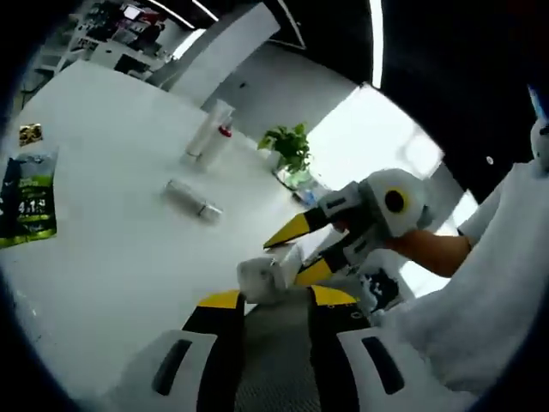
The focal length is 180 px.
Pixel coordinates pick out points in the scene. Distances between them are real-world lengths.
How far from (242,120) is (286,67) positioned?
52.92 inches

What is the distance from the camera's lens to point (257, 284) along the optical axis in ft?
0.362

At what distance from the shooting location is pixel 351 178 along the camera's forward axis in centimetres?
237.8

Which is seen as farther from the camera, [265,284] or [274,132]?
[274,132]

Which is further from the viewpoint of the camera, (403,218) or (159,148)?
(159,148)

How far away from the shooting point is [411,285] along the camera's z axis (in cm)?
196.9

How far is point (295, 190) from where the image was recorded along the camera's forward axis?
49.11 inches

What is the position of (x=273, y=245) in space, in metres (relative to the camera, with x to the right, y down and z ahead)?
(-0.004, 0.037, 0.166)

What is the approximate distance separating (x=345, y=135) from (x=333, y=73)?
122.3 centimetres

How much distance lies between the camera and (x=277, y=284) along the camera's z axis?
113 millimetres

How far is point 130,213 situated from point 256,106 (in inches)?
123.71

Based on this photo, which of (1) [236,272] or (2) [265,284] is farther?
(1) [236,272]

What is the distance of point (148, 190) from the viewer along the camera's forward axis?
0.846ft

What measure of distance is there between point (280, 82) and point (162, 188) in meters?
3.212

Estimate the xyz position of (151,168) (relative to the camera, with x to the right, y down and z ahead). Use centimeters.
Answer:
(-25.4, -7.5, 29.7)

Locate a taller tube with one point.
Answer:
[208,130]

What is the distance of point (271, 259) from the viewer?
0.117 m

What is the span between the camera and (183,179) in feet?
1.196
